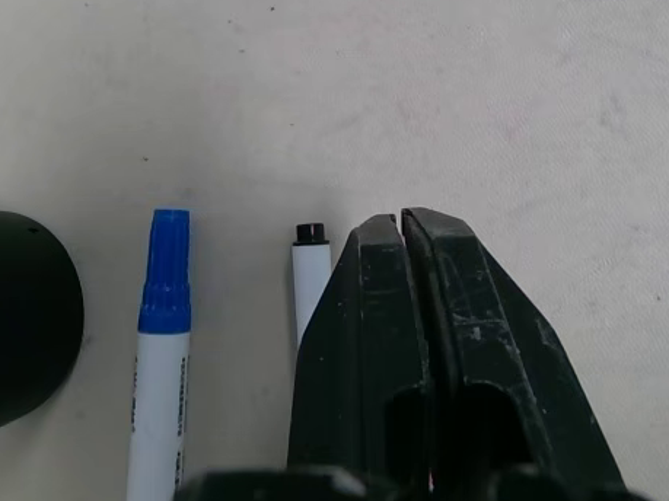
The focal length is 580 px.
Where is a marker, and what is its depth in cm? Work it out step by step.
Pixel: (161, 375)
Edge pixels: (136, 360), (187, 363)
Size in the image = √((187 − 136)² + (363 − 360)²) = 51 px
Actual size ≈ 1.2 cm
Depth = focal length × actual size / size in the image = 580 × 1.2 / 51 = 13.6 cm
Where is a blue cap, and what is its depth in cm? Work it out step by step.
Pixel: (166, 292)
Edge pixels: (164, 210), (164, 334)
Size in the image = 334 − 210 = 124 px
Actual size ≈ 2.9 cm
Depth = focal length × actual size / size in the image = 580 × 2.9 / 124 = 13.6 cm
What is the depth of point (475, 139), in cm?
14.0
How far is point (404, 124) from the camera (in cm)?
14.3
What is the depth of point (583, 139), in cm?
13.6
